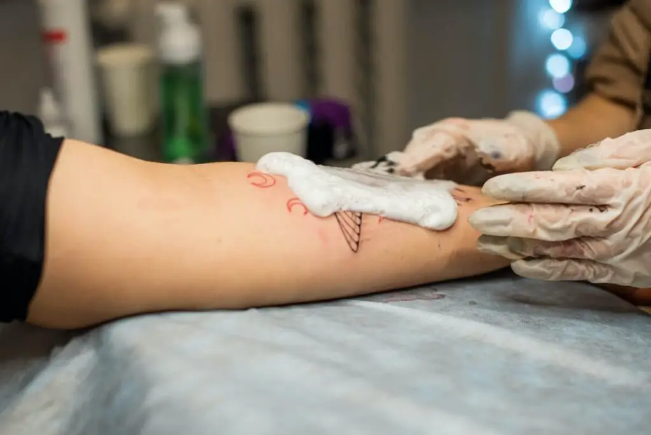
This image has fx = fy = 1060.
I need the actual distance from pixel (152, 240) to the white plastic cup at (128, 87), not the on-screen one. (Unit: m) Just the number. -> 0.413
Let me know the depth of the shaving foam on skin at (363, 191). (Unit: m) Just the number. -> 0.709
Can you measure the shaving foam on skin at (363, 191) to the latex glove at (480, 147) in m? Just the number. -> 0.152
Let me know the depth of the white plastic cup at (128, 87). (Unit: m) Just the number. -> 1.033
